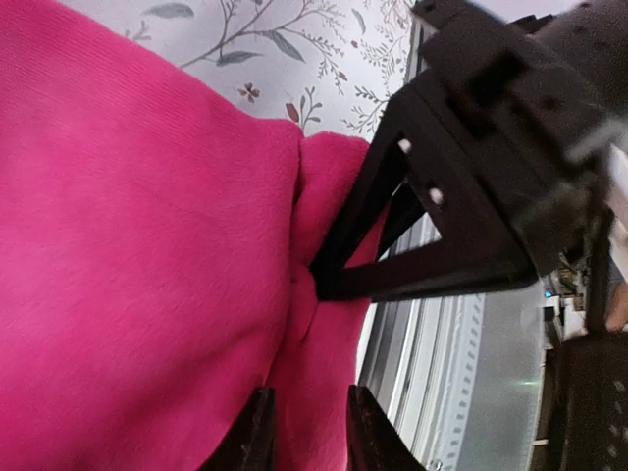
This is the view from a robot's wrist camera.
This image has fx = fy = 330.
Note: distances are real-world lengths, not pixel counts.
From pixel (587,120) to pixel (236,80) it is 13.7 cm.
Seen from the camera, of pixel (154,457) and pixel (515,367) the further one is pixel (515,367).
Between pixel (235,207) and pixel (515,367), the distance is 43.0 cm.
Looking at pixel (235,207) and pixel (236,80), the camera sits closer to pixel (235,207).
From where the picture was taken, pixel (587,120) is about 4.1 cm away.
Seen from the camera, pixel (123,230) lies at a depth of 8.2 cm.
The distance from the camera to pixel (85,201) is 7.6 cm.
